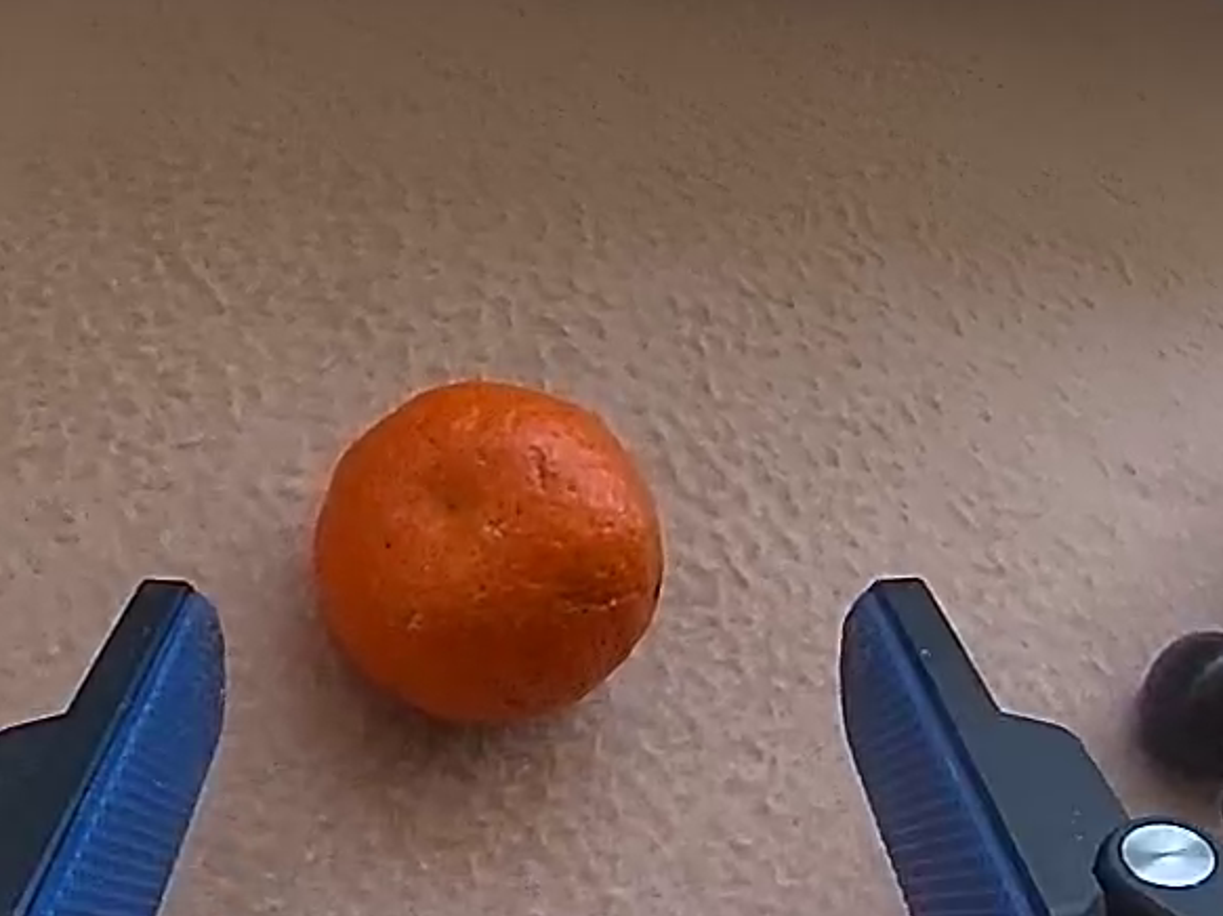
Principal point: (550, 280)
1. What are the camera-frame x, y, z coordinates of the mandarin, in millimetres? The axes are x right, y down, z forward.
(-5, 30, 138)
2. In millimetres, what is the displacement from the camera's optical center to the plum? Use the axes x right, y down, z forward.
(103, 65, 169)
